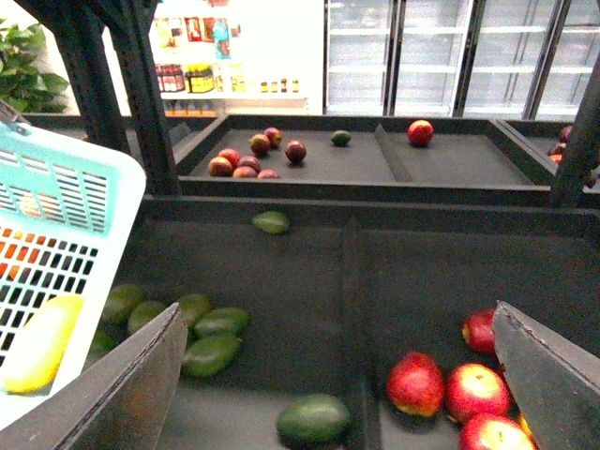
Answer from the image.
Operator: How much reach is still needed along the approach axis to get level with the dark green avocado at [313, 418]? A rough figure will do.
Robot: About 22 centimeters along the axis.
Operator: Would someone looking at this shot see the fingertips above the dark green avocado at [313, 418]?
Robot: Yes.
